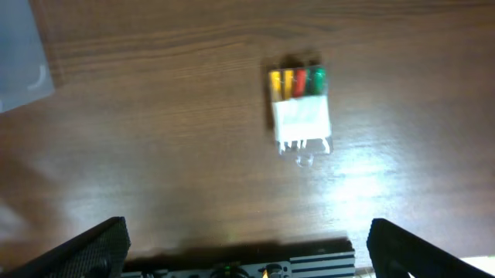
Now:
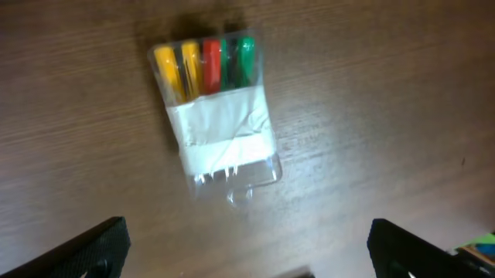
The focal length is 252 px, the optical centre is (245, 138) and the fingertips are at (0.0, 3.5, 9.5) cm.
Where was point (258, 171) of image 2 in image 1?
[318, 145]
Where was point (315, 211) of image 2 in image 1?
[355, 188]
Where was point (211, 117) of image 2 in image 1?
[294, 110]
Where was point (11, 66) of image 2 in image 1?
[202, 76]
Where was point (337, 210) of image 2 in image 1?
[373, 191]
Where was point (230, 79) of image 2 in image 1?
[308, 90]
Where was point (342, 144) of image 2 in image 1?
[380, 141]
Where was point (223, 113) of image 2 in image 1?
[301, 108]
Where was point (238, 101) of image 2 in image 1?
[311, 103]
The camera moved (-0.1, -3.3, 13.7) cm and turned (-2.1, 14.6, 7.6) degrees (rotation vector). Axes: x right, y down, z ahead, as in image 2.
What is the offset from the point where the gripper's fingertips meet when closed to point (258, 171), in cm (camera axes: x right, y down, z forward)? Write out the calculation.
In image 1: (318, 145)
Lens distortion: small
Corrected for the turn = (318, 145) rotated by (2.1, -14.6, -7.6) degrees = (252, 130)
Parallax in y = 130 − 171 = -41 px
Pixels from centre = 130 − 138 = -8 px
Depth = (focal length × move down − pixels from centre × move ahead) ÷ parallax = (252 × (-3.3) − (-8) × 13.7) ÷ (-41) = (-831.6 − (-109.6)) ÷ (-41) = -722 ÷ (-41) = 17.6 cm
Right of the camera = (x − centre x) × depth ÷ focal length = (258 − 245) × 17.6 ÷ 252 = 0.9 cm
Down from the camera = (y − centre y) × depth ÷ focal length = (171 − 138) × 17.6 ÷ 252 = 2.3 cm
From the fingertips = (right, down, depth) − fingertips = (0.9, 2.3, 17.6) − (0.0, 3.5, 9.5) = (0.9, -1.2, 8.1) cm
Between the fingers? no
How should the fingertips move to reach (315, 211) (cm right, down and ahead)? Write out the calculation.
In image 1: (355, 188)
Lens distortion: small
Corrected for the turn = (355, 188) rotated by (2.1, -14.6, -7.6) degrees = (289, 165)
Parallax in y = 165 − 211 = -46 px
Pixels from centre = 165 − 138 = 27 px
Depth = (focal length × move down − pixels from centre × move ahead) ÷ parallax = (252 × (-3.3) − 27 × 13.7) ÷ (-46) = (-831.6 − 369.9) ÷ (-46) = -1201.5 ÷ (-46) = 26.1 cm
Right of the camera = (x − centre x) × depth ÷ focal length = (315 − 245) × 26.1 ÷ 252 = 7.2 cm
Down from the camera = (y − centre y) × depth ÷ focal length = (211 − 138) × 26.1 ÷ 252 = 7.6 cm
From the fingertips = (right, down, depth) − fingertips = (7.2, 7.6, 26.1) − (0.0, 3.5, 9.5) = (7.2, 4.1, 16.6) cm
Between the fingers? no
